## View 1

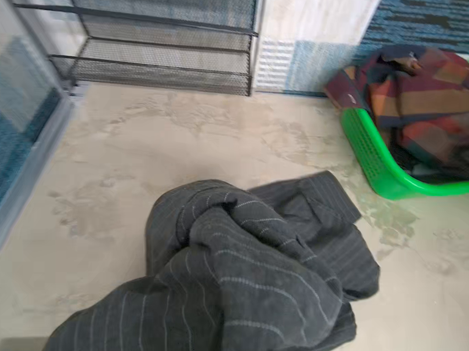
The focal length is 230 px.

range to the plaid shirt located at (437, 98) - 34.8cm.
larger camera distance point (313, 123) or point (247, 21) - Point (313, 123).
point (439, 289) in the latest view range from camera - 33.6cm.
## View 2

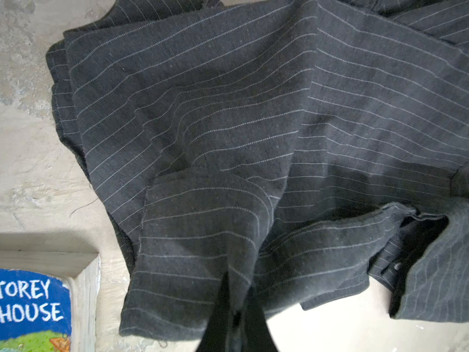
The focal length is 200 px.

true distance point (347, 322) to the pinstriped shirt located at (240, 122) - 30.2cm.
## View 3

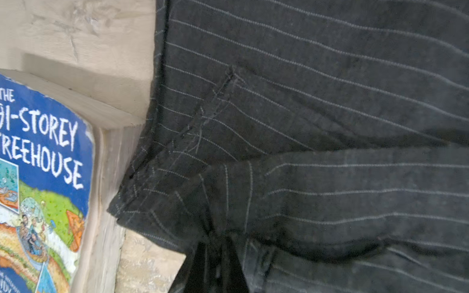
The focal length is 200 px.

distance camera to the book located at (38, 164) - 12.7cm.
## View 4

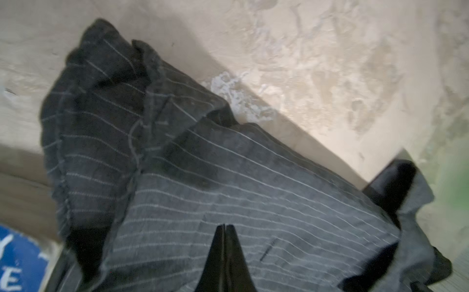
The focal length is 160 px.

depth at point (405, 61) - 18.2cm.
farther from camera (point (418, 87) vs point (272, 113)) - Point (418, 87).
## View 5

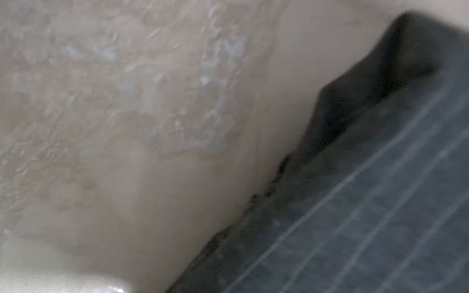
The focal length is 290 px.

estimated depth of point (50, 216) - 9.1cm.
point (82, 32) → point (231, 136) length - 6.4cm.
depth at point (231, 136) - 11.4cm.
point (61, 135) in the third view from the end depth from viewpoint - 11.3cm.
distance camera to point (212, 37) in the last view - 10.8cm.
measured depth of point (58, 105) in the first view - 50.7cm.
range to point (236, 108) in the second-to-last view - 14.2cm.
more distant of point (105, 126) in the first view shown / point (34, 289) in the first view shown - Point (105, 126) in the first view shown.
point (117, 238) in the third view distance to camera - 14.6cm.
